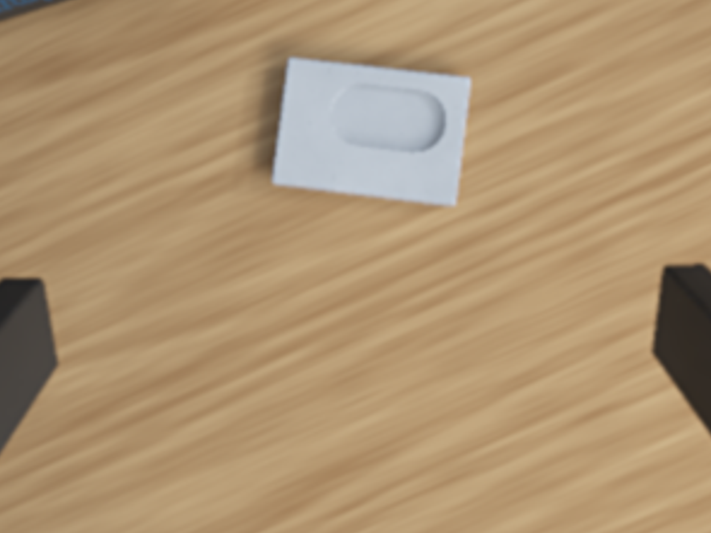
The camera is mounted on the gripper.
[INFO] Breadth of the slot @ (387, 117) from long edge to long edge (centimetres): 2.7 centimeters
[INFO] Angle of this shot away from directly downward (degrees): 4 degrees
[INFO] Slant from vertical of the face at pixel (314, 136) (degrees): 90 degrees
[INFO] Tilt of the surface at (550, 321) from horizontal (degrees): 0 degrees
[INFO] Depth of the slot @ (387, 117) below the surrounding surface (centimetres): 0.4 centimeters
